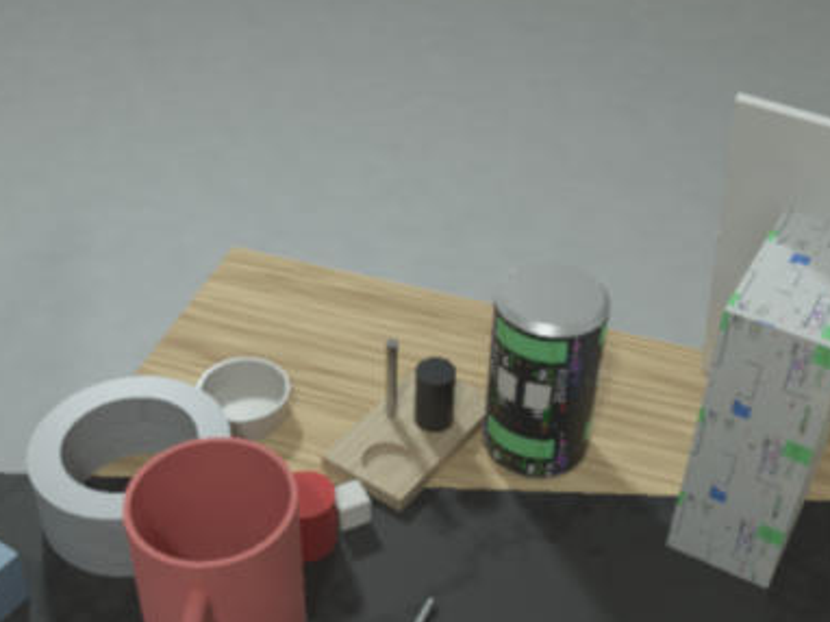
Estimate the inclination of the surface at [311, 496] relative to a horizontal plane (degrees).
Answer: around 0 deg
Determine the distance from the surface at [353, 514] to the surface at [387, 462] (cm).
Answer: around 5.2 cm
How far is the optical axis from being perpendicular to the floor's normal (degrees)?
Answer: around 39 deg
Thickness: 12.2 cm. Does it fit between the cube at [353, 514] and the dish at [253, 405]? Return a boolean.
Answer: false
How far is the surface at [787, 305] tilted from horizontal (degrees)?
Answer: around 0 deg
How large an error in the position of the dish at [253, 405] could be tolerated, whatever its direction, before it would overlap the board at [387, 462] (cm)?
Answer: around 4.0 cm
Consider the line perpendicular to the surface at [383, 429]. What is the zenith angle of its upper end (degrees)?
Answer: around 1 deg
